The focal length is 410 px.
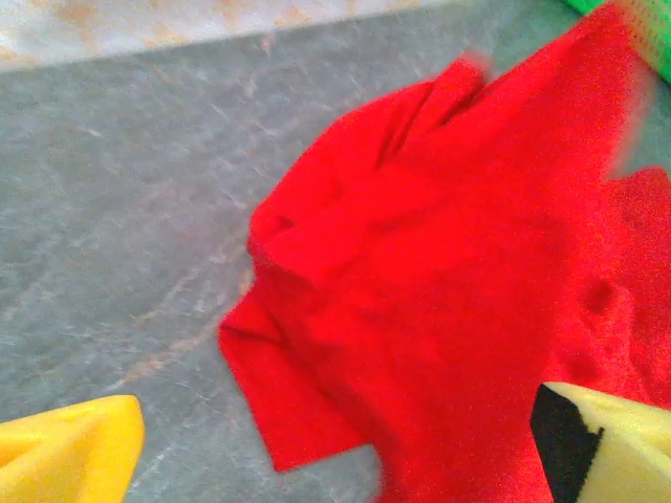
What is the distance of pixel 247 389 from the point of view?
23.2 cm

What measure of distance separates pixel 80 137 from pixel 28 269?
0.399ft

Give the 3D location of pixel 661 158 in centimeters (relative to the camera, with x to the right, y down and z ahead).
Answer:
(29.8, -8.4, 36.8)

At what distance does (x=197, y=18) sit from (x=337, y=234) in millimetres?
316

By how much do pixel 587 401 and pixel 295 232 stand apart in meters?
0.20

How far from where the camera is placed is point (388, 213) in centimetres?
26.6

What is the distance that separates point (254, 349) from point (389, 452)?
9.4 centimetres

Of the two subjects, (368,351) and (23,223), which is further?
(23,223)

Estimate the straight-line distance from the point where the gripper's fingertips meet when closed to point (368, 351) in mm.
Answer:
147

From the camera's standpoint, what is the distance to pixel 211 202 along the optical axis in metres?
0.30

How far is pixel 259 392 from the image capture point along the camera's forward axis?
0.753ft

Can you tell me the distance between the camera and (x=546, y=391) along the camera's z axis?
0.09m

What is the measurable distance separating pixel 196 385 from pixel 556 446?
19.8cm

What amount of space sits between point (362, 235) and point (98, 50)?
329 mm

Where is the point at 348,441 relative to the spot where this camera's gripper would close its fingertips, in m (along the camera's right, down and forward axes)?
(0.009, 0.067, 0.128)

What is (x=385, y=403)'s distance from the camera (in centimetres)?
22.5

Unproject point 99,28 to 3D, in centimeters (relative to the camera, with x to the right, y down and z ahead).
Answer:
(-22.5, -21.7, 39.6)

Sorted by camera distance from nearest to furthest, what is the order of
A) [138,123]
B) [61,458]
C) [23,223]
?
[61,458] → [23,223] → [138,123]

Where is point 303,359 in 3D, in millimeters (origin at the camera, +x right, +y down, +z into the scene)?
(-16, 63, 241)

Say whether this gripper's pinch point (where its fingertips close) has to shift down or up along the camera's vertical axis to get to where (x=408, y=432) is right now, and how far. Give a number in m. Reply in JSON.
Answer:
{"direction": "down", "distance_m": 0.061}

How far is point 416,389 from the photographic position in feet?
0.74

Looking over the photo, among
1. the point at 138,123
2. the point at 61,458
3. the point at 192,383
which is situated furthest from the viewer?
the point at 138,123

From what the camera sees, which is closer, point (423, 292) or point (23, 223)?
point (423, 292)

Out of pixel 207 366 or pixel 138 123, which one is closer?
pixel 207 366

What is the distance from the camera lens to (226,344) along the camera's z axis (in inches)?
9.69

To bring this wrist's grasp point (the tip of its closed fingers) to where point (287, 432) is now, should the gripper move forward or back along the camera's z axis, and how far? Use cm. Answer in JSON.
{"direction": "forward", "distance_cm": 12.5}

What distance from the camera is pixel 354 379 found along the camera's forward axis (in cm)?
23.1
